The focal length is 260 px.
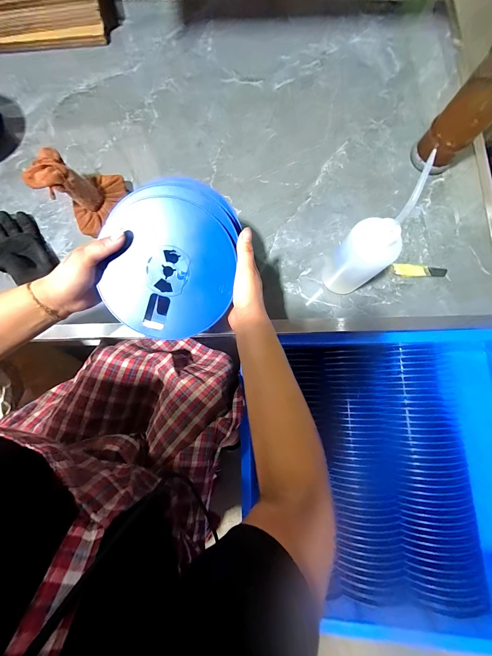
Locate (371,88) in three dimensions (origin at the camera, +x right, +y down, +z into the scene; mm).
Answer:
(269, -514, 554)

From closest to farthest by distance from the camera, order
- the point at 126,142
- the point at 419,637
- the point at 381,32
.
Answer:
the point at 419,637, the point at 126,142, the point at 381,32

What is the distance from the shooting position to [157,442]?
1.412 feet

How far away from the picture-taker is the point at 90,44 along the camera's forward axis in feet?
1.80

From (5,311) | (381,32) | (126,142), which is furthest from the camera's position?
(381,32)

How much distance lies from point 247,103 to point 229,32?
0.20m

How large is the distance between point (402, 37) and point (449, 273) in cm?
55.8

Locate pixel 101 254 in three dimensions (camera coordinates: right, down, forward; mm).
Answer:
(-166, -84, 296)

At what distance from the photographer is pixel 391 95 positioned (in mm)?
556

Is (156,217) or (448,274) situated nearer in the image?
(156,217)

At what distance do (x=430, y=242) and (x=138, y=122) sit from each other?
2.070 ft

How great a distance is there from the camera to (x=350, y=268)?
397mm

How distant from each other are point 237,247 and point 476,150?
58.9 cm

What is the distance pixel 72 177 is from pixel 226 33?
1.689 ft

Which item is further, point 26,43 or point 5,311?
point 26,43

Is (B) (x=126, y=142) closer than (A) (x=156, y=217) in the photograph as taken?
No

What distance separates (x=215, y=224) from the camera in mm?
328

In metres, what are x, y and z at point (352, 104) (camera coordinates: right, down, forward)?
(0.226, -0.473, 0.546)

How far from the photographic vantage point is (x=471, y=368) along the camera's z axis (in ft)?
2.12

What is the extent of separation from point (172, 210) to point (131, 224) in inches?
2.05

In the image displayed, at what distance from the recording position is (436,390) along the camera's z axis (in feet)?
2.04

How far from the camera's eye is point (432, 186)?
0.52m

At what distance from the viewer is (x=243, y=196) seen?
1.655 feet
